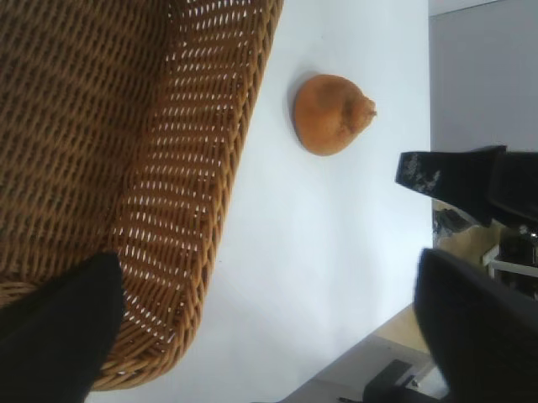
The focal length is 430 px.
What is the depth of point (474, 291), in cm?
9.4
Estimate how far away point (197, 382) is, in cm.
38.3
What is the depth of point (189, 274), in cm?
25.9
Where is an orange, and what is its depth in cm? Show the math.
Pixel: (329, 114)
Edge pixels: (299, 140), (355, 84)
Size in pixels = sqrt((355 - 299)^2 + (140 - 84)^2) = 79 px
Physical size: about 8.3 cm
Distance = focal length * physical size / size in pixels = 430 * 8.3 / 79 = 45.2 cm
